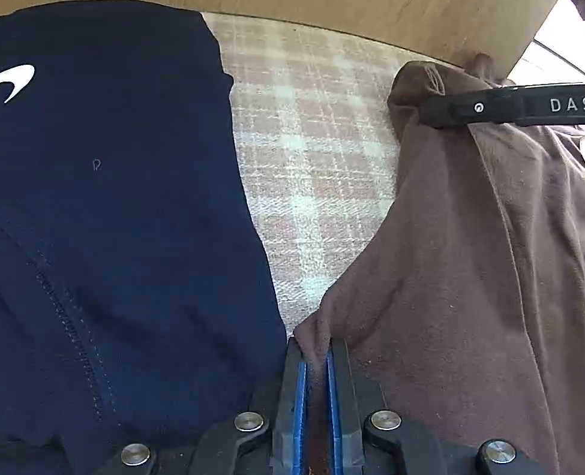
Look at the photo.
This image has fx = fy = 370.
What distance separates the brown garment at [516, 276] from point [420, 148]? 9.0 cm
I'd like the distance from the camera to the brown garment at [516, 276]. 16.2 cm
Depth-wise, which is further back, point [437, 208] or point [557, 181]? point [557, 181]
Checking: how far is point [531, 91] from my camera right now? 14.7 cm
